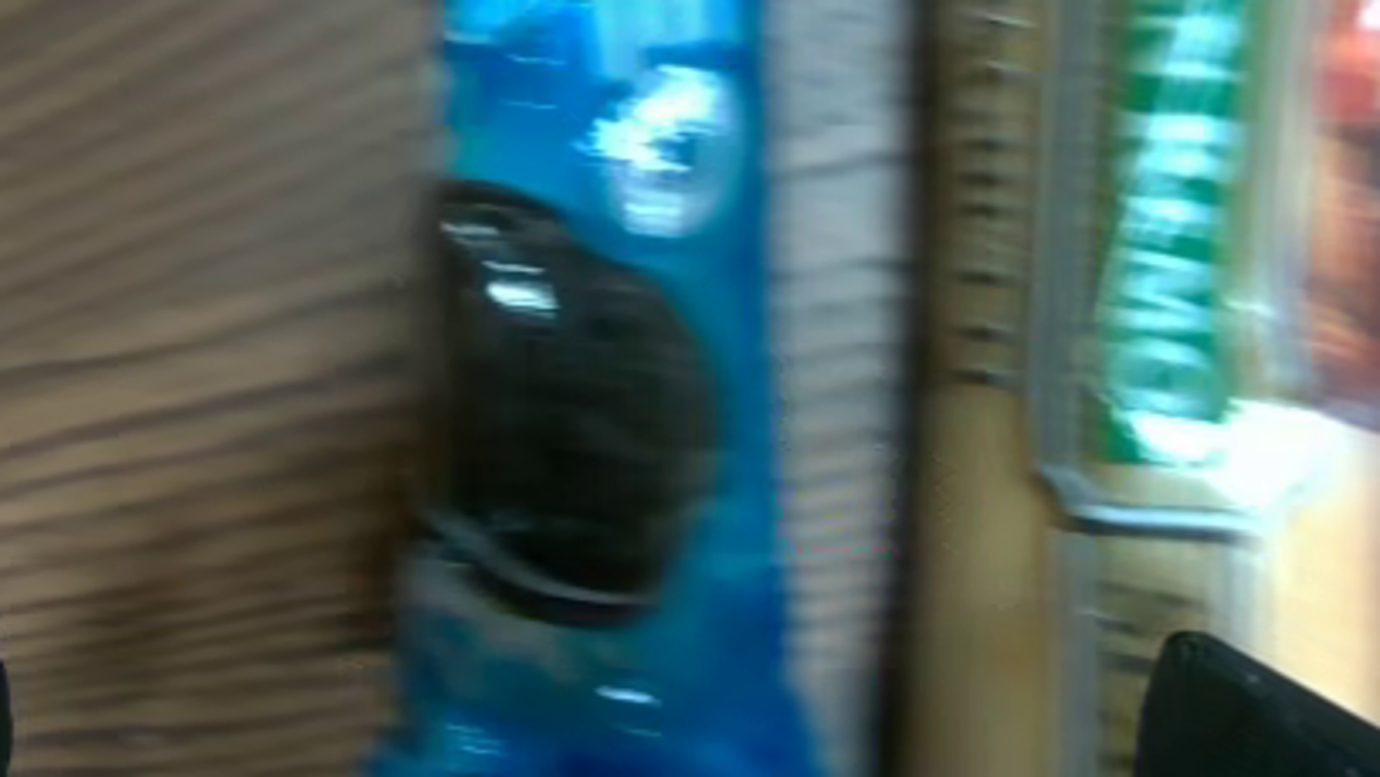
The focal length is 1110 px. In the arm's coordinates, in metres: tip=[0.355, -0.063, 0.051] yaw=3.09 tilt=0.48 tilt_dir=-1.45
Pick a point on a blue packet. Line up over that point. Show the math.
Blue packet: pixel (601, 707)
Going straight down, the gripper lands at: (564, 629)
Error right in the image ≈ 0.004 m
Error up in the image ≈ -0.009 m
Image right, in the arm's axes = (cos(yaw), sin(yaw)) = (cos(3.09), sin(3.09)) = (-0.999, 0.052)
Image up, in the arm's axes = (-sin(yaw), cos(yaw)) = (-0.052, -0.999)
Move = error right × image right + error up × image up = 0.004 × (-0.999, 0.052) + (-0.009) × (-0.052, -0.999) = (-0.004, 0.009) m
Target = tip + move = (0.355, -0.063) + (-0.004, 0.009) = (0.351, -0.054) m
Distance to move = √((-0.004)² + 0.009²) = 0.010 m
Lined up to begin with (within 0.02 m)? 0.010 < 0.02, so yes
